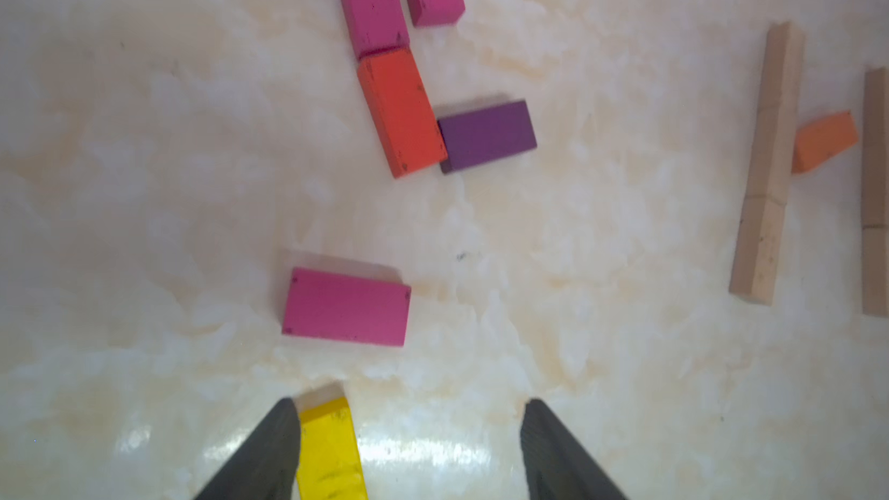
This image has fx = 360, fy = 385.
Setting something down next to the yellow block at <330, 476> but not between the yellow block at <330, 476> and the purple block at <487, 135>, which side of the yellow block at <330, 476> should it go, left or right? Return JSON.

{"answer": "left"}

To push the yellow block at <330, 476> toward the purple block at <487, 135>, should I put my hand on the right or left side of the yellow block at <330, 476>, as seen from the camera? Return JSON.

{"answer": "left"}

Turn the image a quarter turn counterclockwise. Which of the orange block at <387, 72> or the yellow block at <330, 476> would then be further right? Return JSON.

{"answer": "the yellow block"}

